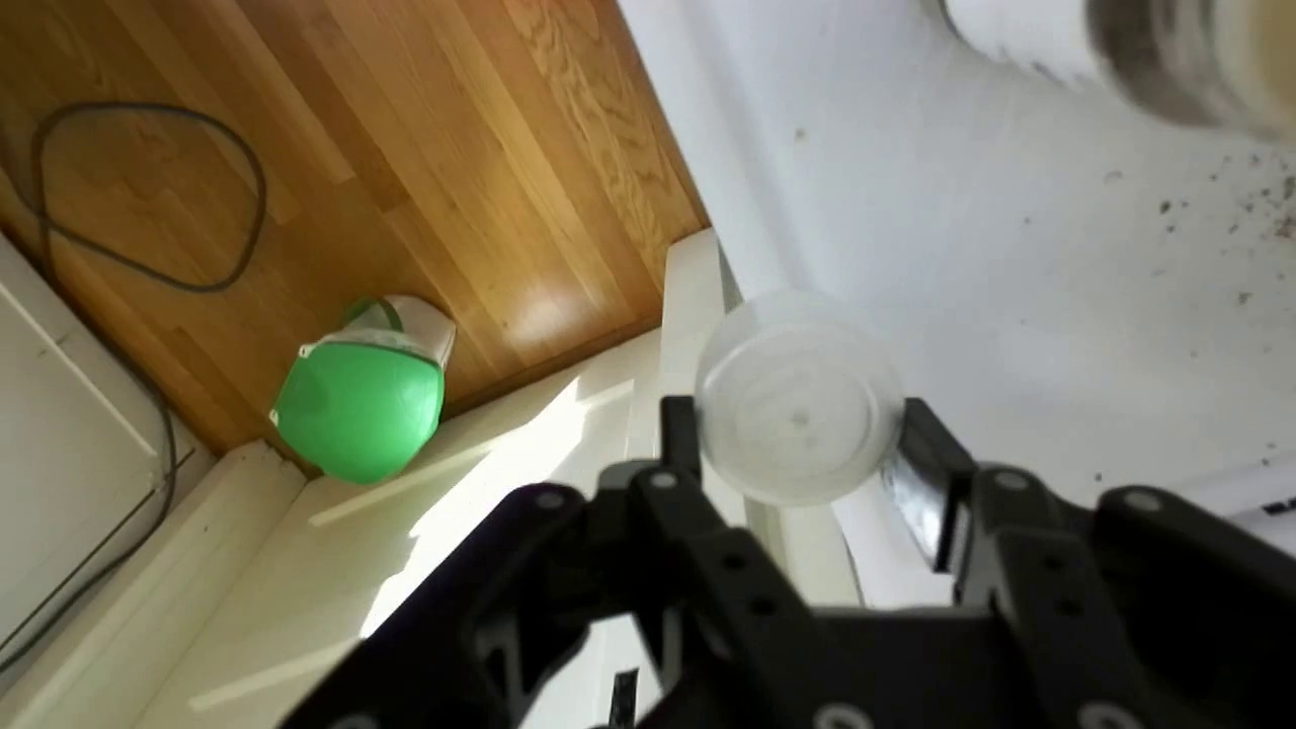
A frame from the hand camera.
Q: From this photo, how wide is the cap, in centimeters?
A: 4.3 cm
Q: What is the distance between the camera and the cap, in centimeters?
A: 15.6 cm
